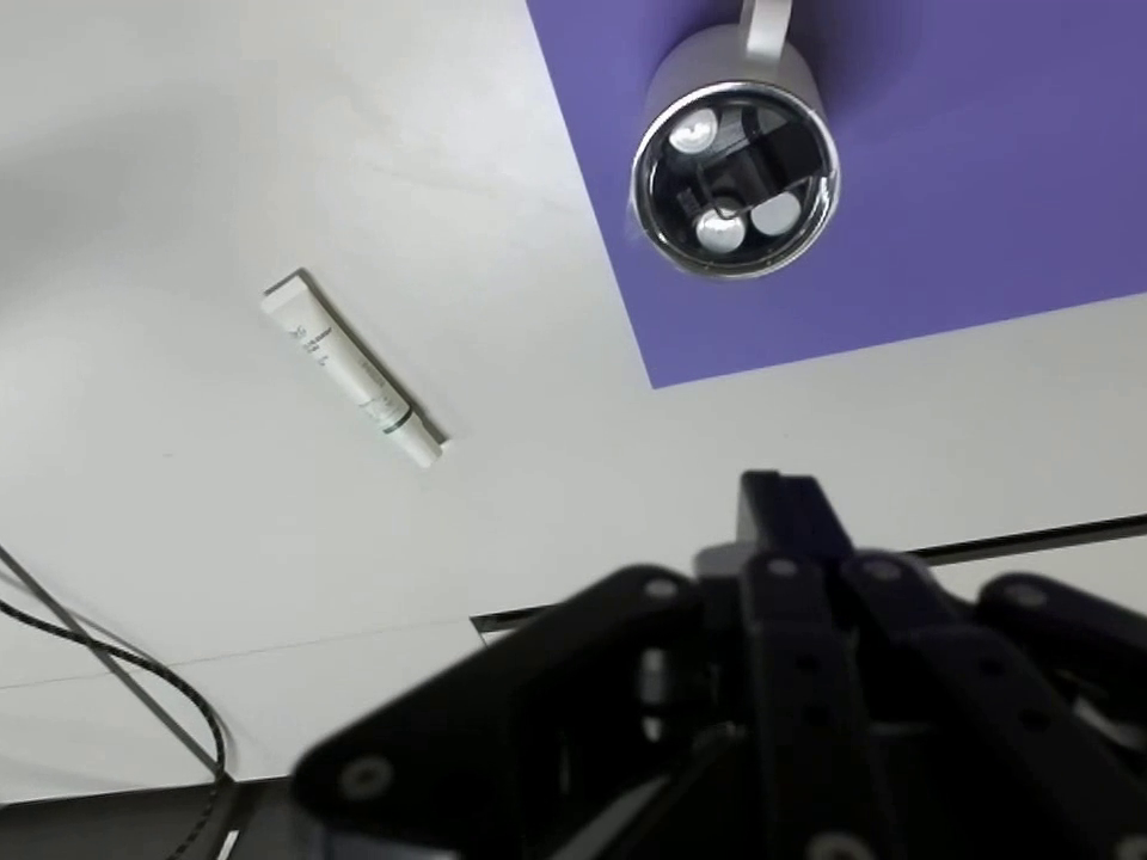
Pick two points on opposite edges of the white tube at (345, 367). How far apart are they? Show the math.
Actual size ≈ 14.2 cm
Opposite edges: (276, 285), (427, 466)
Size in the image = √((427 - 276)² + (466 - 285)²) = 236 px
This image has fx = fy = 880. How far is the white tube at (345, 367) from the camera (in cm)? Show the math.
Distance from the camera = focal length × actual size / size in the image = 880 × 14.2 / 236 = 52.9 cm
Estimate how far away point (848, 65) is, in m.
0.42
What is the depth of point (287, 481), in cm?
61.5
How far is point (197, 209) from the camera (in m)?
0.49
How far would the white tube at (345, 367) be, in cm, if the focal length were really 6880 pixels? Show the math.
Distance from the camera = focal length × actual size / size in the image = 6880 × 14.2 / 236 = 414.0 cm
